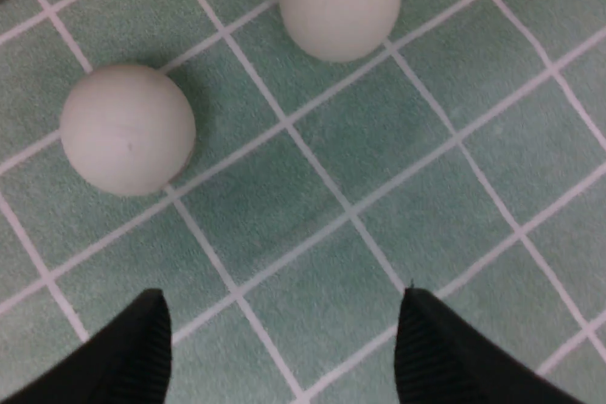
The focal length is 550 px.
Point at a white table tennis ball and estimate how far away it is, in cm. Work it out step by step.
Location: (126, 118)
Edges: (60, 130), (195, 130)
Apparent span = 195 - 60 = 135 px
Actual span ~ 3.9 cm
Distance from the camera = focal length * actual span / apparent span = 550 * 3.9 / 135 = 15.9 cm
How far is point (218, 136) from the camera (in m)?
0.193
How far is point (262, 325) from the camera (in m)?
0.181
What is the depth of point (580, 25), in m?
0.222
